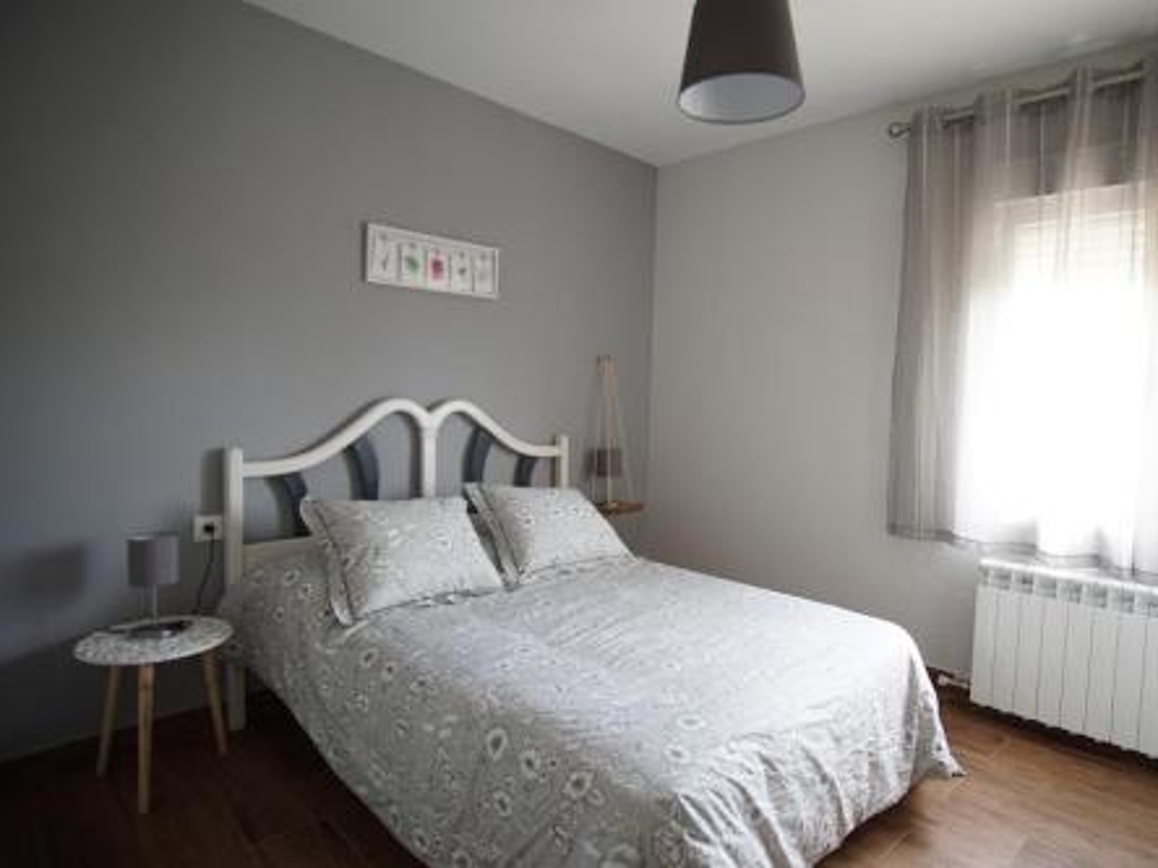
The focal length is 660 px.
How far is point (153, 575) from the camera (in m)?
2.02
